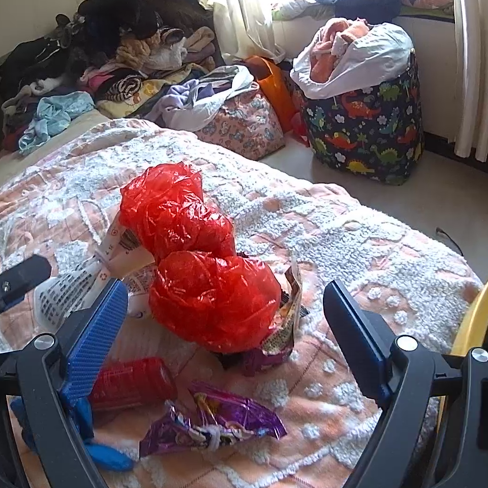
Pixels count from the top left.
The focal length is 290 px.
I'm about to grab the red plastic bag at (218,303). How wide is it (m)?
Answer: Just about 0.071 m.
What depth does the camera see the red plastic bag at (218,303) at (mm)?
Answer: It's 151 mm away.
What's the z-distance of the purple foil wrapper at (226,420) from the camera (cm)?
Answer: 13.5 cm.
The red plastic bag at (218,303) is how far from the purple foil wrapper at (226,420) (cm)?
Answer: Looks like 7.4 cm.
